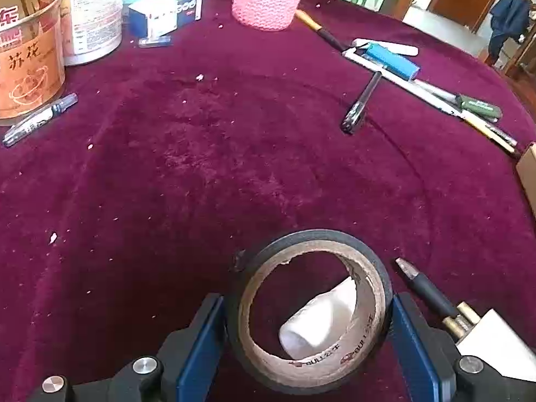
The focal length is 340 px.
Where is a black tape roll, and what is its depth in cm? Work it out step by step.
Location: (325, 371)
Edges: (242, 365), (375, 254)
Apparent span = sqrt((375 - 242)^2 + (365 - 254)^2) = 173 px
True span ≈ 5.7 cm
Depth = focal length * true span / apparent span = 340 * 5.7 / 173 = 11.2 cm
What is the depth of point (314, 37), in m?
0.38
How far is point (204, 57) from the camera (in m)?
0.28
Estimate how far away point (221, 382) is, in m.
0.14
